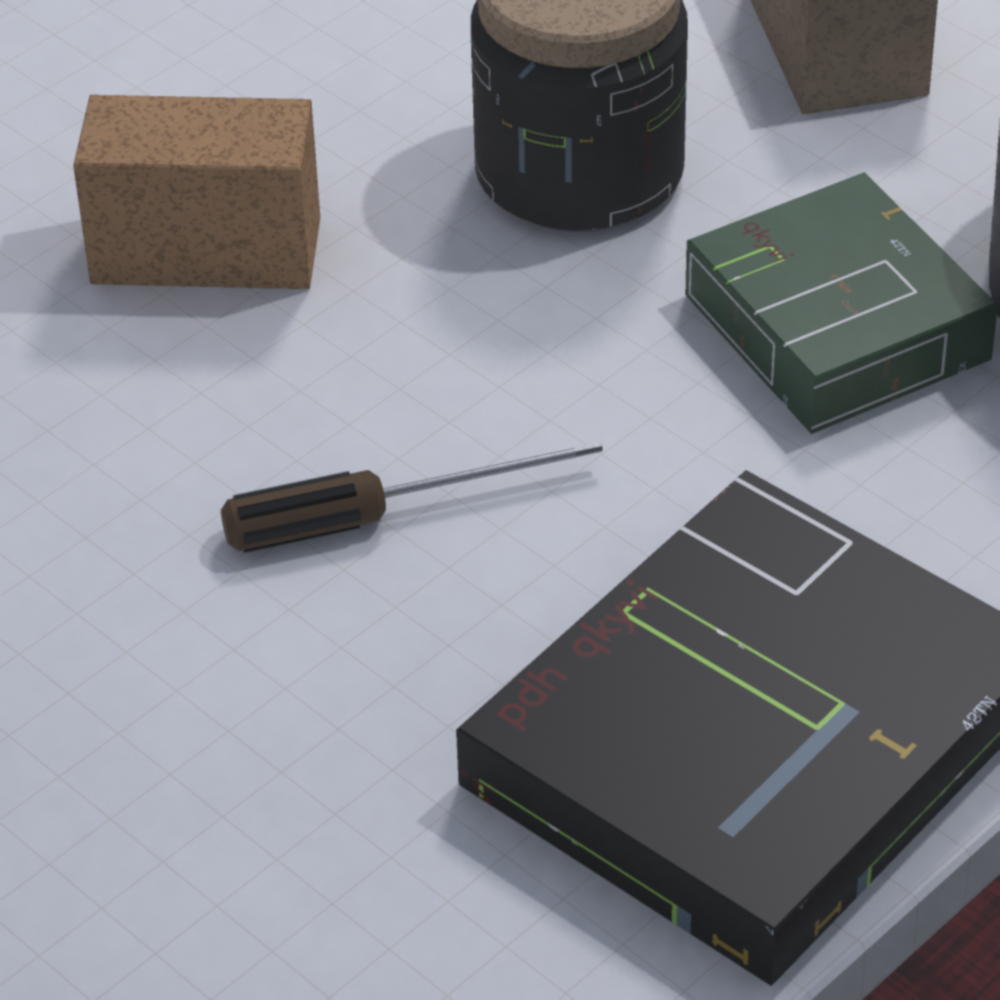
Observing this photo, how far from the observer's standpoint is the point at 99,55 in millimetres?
1360

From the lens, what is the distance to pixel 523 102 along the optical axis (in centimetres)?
123.1

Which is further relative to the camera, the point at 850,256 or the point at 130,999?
the point at 850,256

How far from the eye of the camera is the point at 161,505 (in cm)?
117.4

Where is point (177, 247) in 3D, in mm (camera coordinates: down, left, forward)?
(-95, 121, 1242)

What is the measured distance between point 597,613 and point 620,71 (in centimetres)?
23.4

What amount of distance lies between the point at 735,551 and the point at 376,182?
267mm

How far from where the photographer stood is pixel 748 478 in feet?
3.728

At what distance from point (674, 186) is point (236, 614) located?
0.880 feet

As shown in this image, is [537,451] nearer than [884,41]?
Yes

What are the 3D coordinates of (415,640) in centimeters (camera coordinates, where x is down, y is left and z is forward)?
(4.8, 2.9, 112.6)

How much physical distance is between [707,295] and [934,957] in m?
1.046

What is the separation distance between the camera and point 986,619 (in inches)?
42.82

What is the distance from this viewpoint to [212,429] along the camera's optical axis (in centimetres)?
120.1

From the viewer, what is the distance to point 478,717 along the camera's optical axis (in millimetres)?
1062

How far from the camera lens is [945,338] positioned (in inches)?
47.07

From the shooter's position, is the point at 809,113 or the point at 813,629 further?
the point at 809,113
